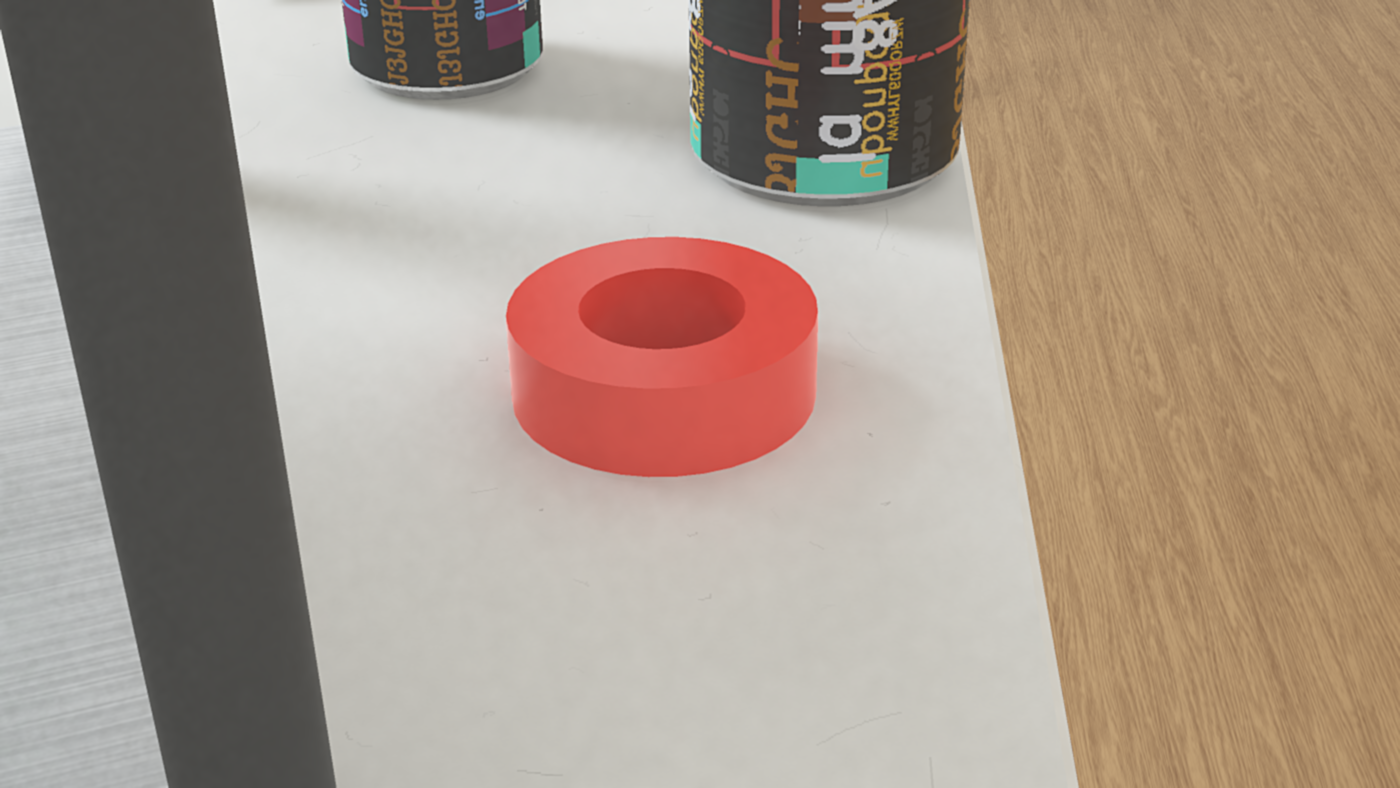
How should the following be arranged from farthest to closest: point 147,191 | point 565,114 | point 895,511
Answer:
point 565,114 > point 895,511 > point 147,191

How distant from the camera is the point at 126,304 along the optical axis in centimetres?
18.6

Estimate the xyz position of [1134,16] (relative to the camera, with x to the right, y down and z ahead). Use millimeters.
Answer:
(631, -548, 2669)

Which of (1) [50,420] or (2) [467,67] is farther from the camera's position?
(2) [467,67]

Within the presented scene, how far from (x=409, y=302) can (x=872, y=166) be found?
0.11 meters

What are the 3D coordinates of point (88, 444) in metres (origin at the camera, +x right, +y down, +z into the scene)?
(-0.107, 0.009, 0.322)

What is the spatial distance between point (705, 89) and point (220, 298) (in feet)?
0.83

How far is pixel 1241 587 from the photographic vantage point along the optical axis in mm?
1525

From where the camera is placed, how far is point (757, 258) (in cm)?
36.7

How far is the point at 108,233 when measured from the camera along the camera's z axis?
18.2 centimetres

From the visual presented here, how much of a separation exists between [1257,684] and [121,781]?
128.9 cm

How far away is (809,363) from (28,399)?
14.3 cm

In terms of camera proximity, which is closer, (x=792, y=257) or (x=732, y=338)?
(x=732, y=338)

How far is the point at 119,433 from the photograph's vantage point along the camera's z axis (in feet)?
0.64

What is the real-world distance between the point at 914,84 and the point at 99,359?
0.851 feet

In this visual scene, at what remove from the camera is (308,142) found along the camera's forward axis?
0.47 m

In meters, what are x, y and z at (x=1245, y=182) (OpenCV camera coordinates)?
(0.650, -0.252, 2.189)

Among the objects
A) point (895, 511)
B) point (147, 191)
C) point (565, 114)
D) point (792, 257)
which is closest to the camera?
point (147, 191)

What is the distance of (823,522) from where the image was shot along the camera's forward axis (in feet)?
1.06

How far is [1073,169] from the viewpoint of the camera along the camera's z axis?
7.302 ft

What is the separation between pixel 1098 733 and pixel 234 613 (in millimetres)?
1242

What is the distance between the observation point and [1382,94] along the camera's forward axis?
241.2 centimetres

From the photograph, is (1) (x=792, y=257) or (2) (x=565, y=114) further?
(2) (x=565, y=114)
